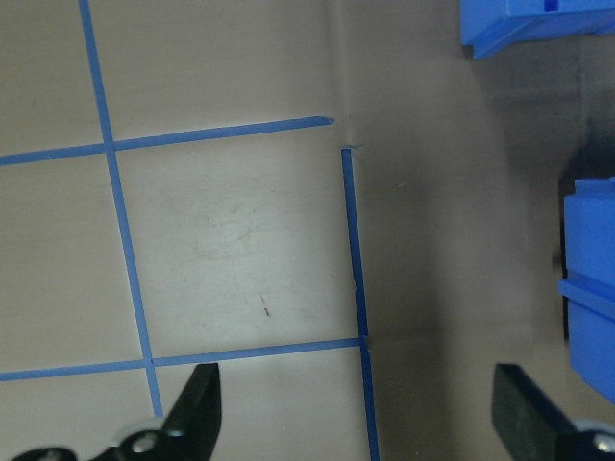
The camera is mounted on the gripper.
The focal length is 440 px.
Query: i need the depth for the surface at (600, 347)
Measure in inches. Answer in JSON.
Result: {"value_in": 15.1}
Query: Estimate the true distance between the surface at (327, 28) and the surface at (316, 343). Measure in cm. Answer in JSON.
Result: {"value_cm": 32.7}
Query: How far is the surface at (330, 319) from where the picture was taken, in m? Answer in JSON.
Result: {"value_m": 0.484}
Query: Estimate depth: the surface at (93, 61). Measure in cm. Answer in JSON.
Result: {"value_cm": 44.4}
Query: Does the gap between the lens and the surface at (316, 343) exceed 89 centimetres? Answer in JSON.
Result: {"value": false}
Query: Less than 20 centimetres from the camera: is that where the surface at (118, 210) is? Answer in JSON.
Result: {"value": false}
